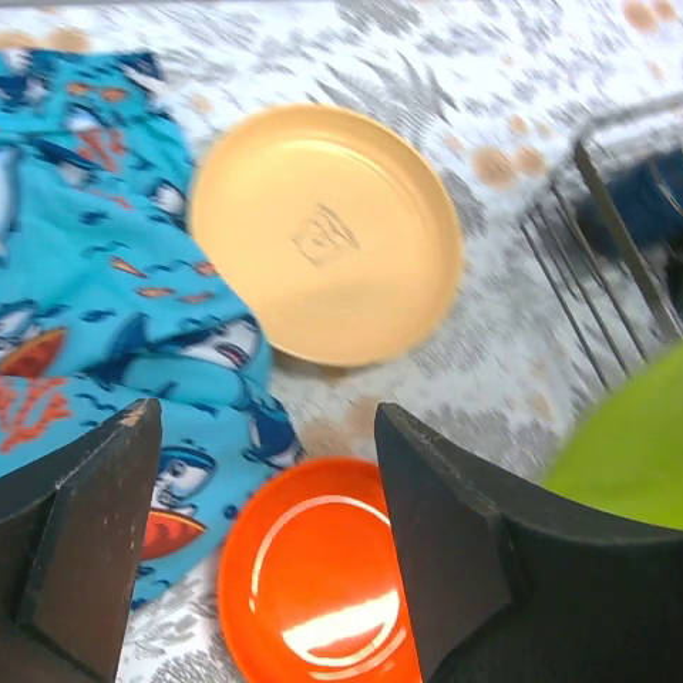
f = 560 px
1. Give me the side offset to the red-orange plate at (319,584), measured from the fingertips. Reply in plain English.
Roughly 31 millimeters to the right for the red-orange plate at (319,584).
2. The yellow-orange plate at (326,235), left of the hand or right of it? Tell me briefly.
Looks like right.
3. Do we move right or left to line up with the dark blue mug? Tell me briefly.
Right, that's it.
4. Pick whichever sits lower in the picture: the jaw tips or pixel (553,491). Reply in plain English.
In the picture, pixel (553,491) appears lower than the jaw tips.
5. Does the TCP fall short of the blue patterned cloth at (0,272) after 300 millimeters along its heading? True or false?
false
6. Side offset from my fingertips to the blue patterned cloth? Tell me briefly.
155 millimeters to the left, roughly.
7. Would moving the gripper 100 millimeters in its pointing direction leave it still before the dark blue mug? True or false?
true
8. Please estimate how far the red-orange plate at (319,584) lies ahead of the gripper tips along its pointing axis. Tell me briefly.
26 millimeters ahead.
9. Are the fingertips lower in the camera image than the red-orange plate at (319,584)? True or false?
False.
